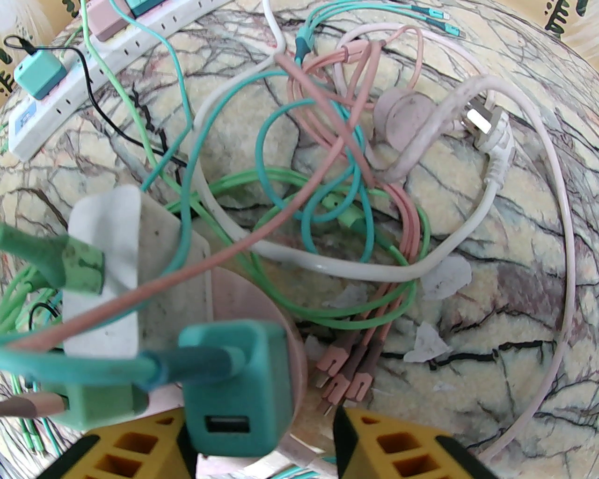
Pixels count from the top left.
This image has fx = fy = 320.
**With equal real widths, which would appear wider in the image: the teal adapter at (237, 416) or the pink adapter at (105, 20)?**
The teal adapter.

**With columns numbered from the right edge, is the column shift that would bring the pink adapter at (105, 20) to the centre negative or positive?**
Negative.

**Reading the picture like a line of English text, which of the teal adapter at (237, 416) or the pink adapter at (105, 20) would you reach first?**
The pink adapter.

